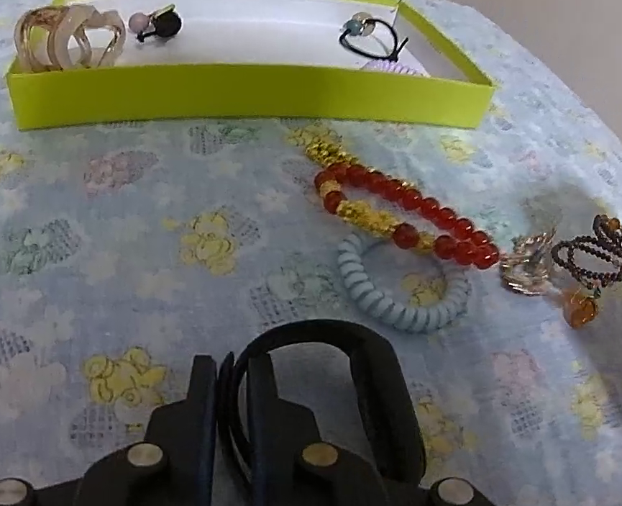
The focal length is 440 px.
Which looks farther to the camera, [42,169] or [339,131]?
[339,131]

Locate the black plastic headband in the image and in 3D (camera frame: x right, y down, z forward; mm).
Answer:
[369, 371], at (18, 33, 123)

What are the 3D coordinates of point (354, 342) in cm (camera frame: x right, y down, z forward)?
(1.3, 2.6, 13.0)

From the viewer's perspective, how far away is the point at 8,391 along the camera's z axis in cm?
11.0

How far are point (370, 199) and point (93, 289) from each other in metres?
0.12

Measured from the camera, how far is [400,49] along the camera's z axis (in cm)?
31.1

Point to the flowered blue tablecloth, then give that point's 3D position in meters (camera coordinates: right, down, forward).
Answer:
[21, 263], at (-0.107, 0.004, 0.139)

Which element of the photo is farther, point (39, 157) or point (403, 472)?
point (39, 157)

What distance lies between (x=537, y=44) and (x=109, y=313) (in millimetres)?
1441

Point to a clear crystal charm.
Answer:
(528, 259)

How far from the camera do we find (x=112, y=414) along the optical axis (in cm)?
11.5

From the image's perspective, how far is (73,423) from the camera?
110mm

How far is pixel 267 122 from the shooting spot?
22.4 centimetres

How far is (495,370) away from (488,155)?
14.6cm

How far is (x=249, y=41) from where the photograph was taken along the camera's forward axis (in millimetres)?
285

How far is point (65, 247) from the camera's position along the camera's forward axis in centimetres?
14.9

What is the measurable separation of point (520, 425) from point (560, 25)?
53.09 inches

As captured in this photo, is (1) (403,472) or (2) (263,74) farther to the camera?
(2) (263,74)

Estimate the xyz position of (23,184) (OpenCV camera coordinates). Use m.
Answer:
(-0.126, -0.031, 0.164)

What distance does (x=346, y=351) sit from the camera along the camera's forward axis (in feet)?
0.43
